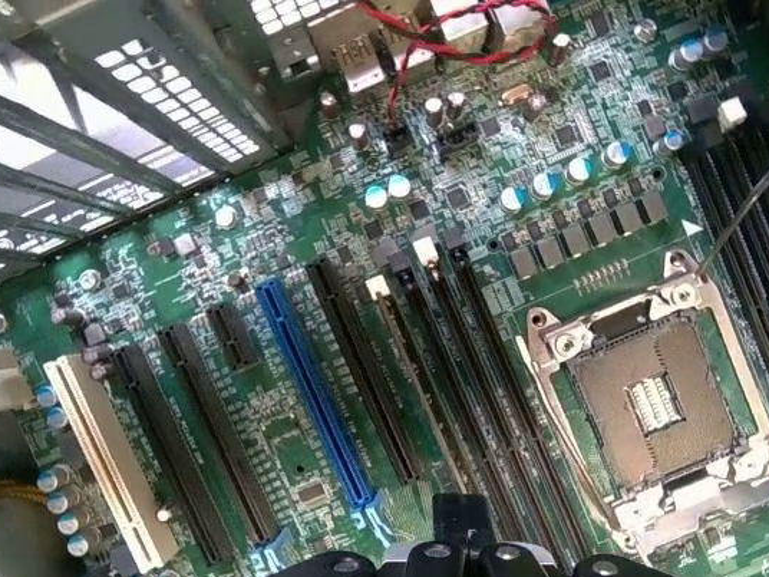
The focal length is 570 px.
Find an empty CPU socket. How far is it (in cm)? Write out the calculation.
Position in the image: (654, 395)
Opposite edges: (613, 303), (701, 517)
Span in pixels = √((701 − 613)² + (517 − 303)²) = 231 px
True span ≈ 8.5 cm
Distance from the camera = focal length × true span / span in pixels = 570 × 8.5 / 231 = 21.0 cm
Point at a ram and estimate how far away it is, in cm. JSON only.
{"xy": [422, 392], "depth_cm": 21.5}
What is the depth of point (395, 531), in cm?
22.2
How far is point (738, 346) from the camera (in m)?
0.213
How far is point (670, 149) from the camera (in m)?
0.202
